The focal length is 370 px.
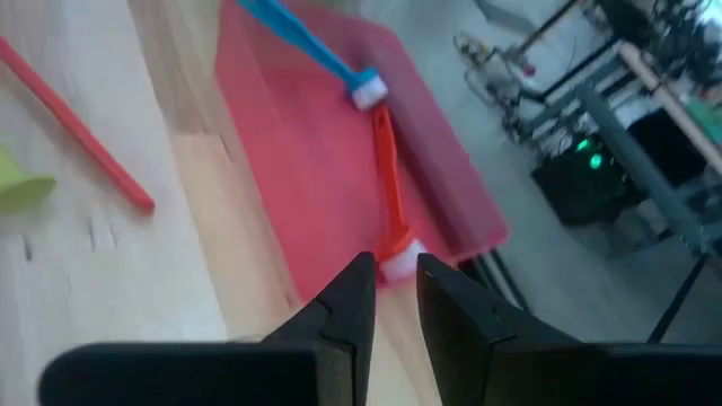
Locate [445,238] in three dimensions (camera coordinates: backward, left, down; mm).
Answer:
(-369, -84, 35)

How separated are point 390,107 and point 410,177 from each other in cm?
8.3

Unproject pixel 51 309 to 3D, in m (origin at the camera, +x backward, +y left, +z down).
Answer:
(-0.180, 0.153, 0.052)

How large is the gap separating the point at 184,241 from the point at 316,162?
146 millimetres

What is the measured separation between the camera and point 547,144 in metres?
2.838

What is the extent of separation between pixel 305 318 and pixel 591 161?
2.733 m

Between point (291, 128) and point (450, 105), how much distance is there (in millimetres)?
2317

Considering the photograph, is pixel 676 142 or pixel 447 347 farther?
pixel 676 142

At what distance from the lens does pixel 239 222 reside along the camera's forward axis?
0.854ft

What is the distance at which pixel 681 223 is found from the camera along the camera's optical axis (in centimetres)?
223.4

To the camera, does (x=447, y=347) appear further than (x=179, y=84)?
No

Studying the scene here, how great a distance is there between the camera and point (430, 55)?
2714 mm

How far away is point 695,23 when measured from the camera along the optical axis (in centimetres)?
246.4

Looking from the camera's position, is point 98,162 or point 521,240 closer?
point 98,162

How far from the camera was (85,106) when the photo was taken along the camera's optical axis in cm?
24.0

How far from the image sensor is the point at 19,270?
0.181 m

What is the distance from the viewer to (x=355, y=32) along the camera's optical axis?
1.252 feet
